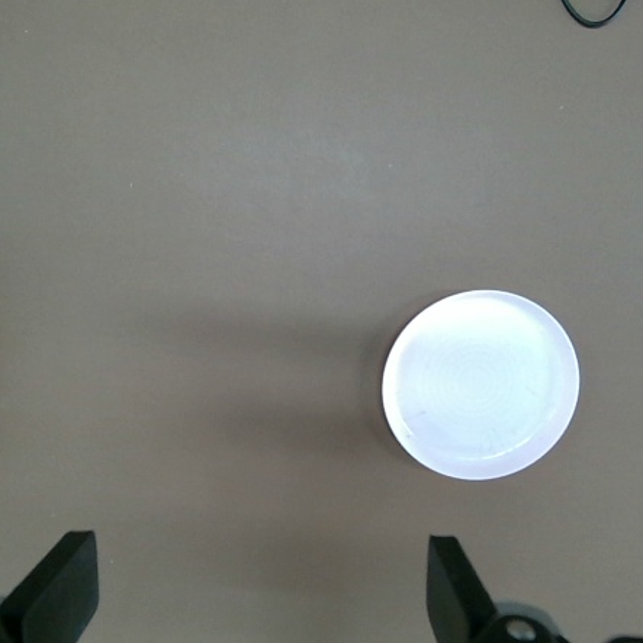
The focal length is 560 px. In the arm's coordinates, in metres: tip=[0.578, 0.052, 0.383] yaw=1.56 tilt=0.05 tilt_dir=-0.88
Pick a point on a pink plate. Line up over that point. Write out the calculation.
Pink plate: pixel (482, 383)
Spot straight below the gripper: (307, 346)
Error right in the image ≈ 0.169 m
Error up in the image ≈ -0.038 m
Image right, in the arm's axes = (cos(yaw), sin(yaw)) = (cos(1.56), sin(1.56)) = (0.011, 1.000)
Image up, in the arm's axes = (-sin(yaw), cos(yaw)) = (-1.000, 0.011)
Move = error right × image right + error up × image up = 0.169 × (0.011, 1.000) + (-0.038) × (-1.000, 0.011) = (0.040, 0.169) m
Goal = tip + move = (0.578, 0.052) + (0.040, 0.169) = (0.618, 0.221) m
Distance to move = √(0.040² + 0.169²) = 0.174 m
Lined up before moving (within 0.02 m)? 0.174 ≥ 0.02, so no
